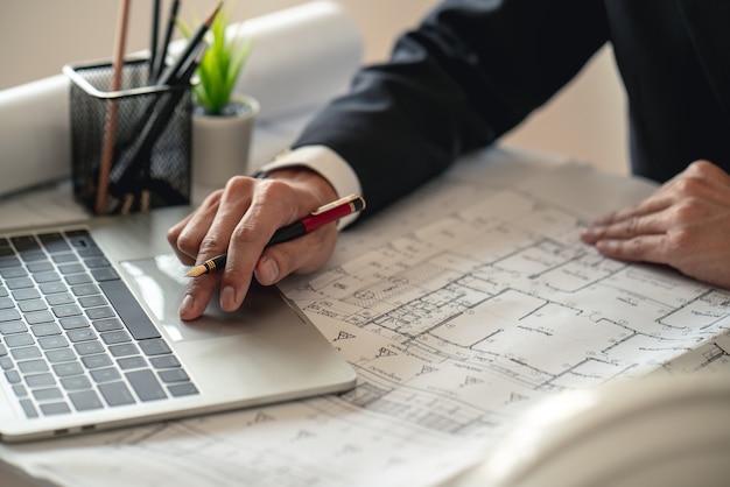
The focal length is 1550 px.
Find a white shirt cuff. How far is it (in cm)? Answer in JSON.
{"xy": [324, 168], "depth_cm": 114.8}
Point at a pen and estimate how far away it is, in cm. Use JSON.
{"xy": [293, 230], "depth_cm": 105.0}
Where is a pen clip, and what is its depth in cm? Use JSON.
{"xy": [335, 204], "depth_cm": 106.7}
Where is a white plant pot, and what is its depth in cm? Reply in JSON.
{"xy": [222, 145], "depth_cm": 120.8}
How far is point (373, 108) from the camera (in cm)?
123.0
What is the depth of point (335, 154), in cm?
116.9
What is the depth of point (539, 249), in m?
1.135
